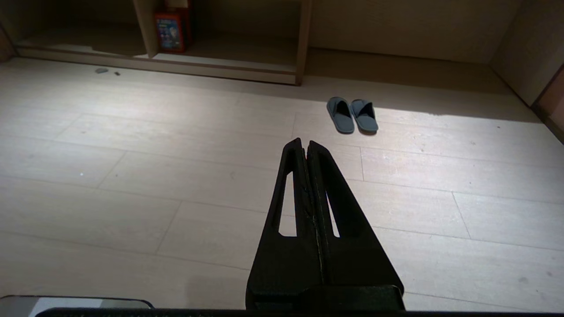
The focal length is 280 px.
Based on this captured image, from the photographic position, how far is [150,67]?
1.55 metres

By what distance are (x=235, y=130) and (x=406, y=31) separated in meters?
1.29

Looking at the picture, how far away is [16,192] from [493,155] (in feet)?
5.76

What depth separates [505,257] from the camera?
0.83 metres

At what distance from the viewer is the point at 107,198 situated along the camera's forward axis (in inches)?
36.05

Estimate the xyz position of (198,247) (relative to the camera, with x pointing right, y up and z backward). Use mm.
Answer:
(-243, -254, -806)

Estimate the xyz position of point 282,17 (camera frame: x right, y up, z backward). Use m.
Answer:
(-0.012, 0.873, -1.763)

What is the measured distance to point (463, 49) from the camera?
5.850 ft

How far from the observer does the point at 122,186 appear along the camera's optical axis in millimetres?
956

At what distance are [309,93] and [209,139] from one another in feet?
1.94

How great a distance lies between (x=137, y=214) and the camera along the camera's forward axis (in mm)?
878

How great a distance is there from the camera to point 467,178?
1.07m

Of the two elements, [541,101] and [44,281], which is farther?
[541,101]

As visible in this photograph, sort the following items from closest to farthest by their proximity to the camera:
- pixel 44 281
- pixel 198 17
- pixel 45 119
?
pixel 44 281, pixel 45 119, pixel 198 17

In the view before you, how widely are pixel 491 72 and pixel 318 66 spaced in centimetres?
106.0

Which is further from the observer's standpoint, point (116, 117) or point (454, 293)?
point (116, 117)

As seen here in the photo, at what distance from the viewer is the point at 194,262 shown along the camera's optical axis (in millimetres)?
772

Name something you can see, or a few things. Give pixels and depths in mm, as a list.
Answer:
- slippers (343, 121): 1287 mm
